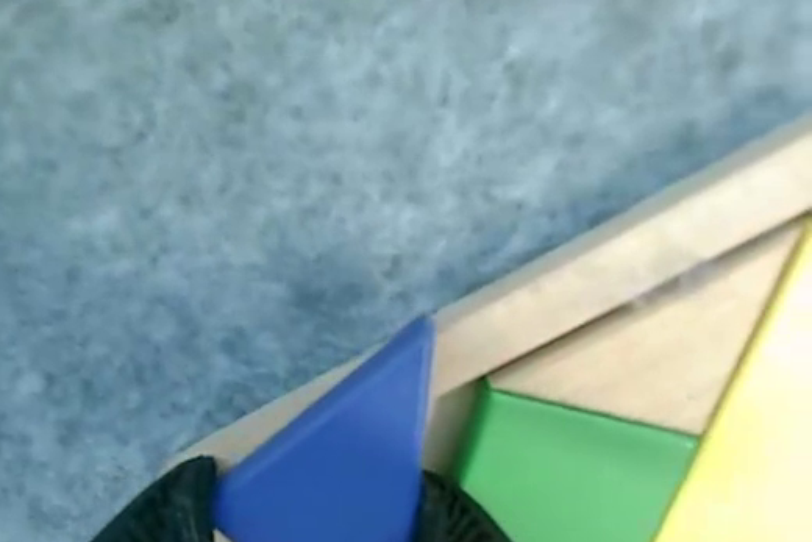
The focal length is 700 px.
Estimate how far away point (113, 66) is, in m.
0.105
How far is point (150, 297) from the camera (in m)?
0.118
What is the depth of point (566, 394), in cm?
11.3
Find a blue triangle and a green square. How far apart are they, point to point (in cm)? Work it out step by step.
Blue triangle: at (317, 505), depth ~ 11.1 cm
Green square: at (578, 484), depth ~ 11.7 cm
Difference across the image ~ 4.3 cm
Depth difference = 11.7 - 11.1 = 0.6 cm
Distance = sqrt(difference across the image**2 + depth difference**2) = sqrt(4.3**2 + 0.6**2) = 4.3 cm
